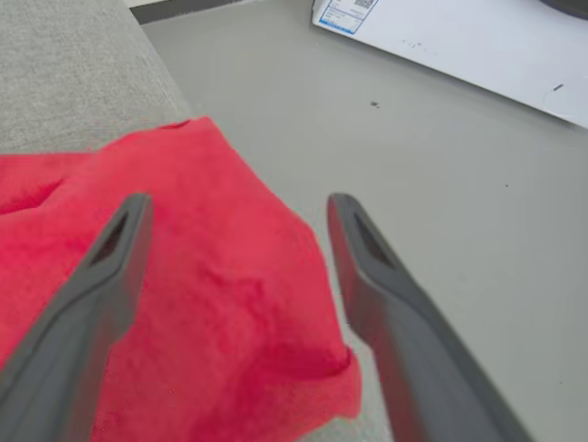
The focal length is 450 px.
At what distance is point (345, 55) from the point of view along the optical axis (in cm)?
93.8

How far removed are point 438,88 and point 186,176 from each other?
94.8 cm

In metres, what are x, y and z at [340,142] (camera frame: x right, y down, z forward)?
(0.079, -0.138, 0.786)

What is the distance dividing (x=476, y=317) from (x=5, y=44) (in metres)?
0.700

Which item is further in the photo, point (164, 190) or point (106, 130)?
point (106, 130)

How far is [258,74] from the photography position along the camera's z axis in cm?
79.8

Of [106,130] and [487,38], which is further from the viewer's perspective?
[487,38]

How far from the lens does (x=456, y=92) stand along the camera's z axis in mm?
1015

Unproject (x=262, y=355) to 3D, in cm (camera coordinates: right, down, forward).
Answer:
(-1.1, 4.4, 15.2)

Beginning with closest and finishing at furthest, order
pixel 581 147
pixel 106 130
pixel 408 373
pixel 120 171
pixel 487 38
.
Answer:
pixel 408 373
pixel 120 171
pixel 106 130
pixel 487 38
pixel 581 147

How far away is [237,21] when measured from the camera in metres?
0.842

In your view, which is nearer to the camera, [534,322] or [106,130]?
[106,130]

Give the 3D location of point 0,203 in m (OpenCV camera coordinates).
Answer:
(-0.105, -0.006, 0.146)

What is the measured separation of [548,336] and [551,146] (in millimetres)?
455

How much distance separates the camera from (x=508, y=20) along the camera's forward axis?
2.631 ft

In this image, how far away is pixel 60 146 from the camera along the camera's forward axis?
18.3 centimetres

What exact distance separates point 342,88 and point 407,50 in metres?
0.192

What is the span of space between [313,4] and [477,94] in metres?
0.425

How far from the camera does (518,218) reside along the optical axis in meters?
0.843

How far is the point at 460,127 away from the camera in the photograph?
0.949m

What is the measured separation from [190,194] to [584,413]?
778mm

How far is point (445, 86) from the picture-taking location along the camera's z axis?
3.320 ft

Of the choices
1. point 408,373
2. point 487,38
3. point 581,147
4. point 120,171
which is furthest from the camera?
point 581,147
